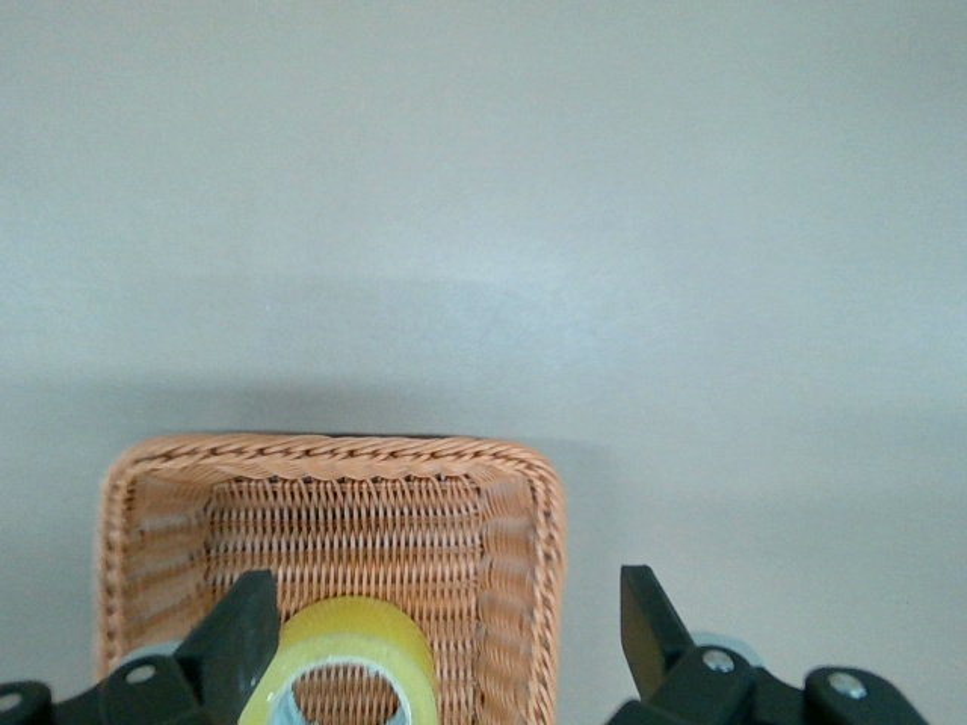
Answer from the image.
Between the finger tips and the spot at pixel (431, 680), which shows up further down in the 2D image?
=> the spot at pixel (431, 680)
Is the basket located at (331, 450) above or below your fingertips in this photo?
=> above
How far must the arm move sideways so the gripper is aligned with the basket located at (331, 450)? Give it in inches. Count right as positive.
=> -2.8
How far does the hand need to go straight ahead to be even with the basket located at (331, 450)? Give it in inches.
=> 5.8
